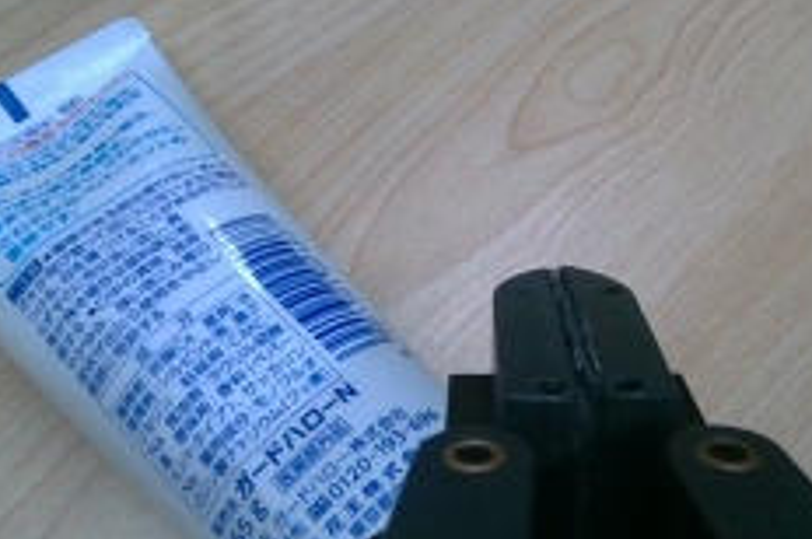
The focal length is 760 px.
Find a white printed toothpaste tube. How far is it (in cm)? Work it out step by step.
Pixel: (71, 197)
Edge pixels: (56, 400), (260, 188)
Apparent span = √((260 − 56)² + (400 − 188)²) = 294 px
True span ≈ 4.4 cm
Depth = focal length × true span ÷ apparent span = 760 × 4.4 ÷ 294 = 11.4 cm
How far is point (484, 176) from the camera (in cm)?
16.0
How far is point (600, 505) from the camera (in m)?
0.080
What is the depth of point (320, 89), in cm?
16.5
